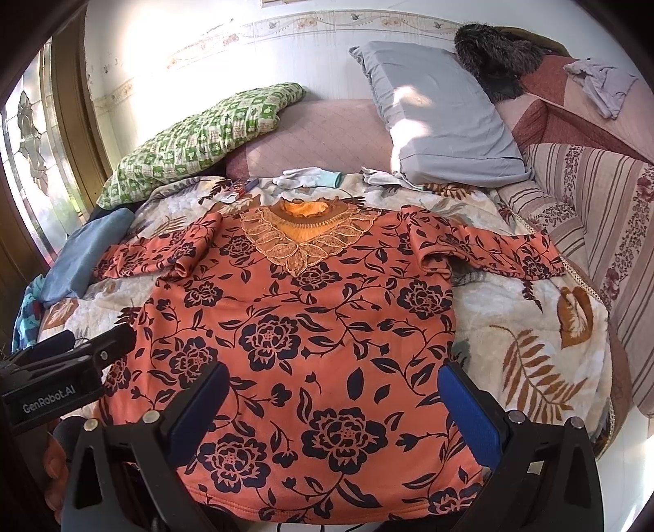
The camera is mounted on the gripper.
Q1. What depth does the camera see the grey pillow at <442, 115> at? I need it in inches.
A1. 18.4

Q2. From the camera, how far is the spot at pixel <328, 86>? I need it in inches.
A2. 27.7

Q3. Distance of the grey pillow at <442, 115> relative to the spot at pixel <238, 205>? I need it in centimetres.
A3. 55.9

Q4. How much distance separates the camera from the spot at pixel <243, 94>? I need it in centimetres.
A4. 56.5

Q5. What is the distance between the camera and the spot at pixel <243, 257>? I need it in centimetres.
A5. 41.6

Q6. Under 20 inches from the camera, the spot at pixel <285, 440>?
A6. yes

